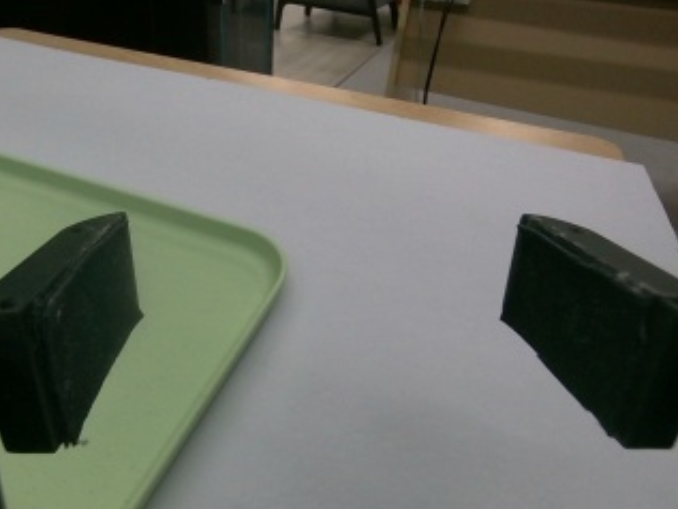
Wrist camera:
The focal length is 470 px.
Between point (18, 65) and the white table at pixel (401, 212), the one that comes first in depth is the white table at pixel (401, 212).
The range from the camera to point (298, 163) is 0.346 meters.
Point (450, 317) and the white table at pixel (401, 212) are 0.093 meters apart.
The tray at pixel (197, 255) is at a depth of 0.247 meters.
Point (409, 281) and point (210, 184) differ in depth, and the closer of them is point (409, 281).
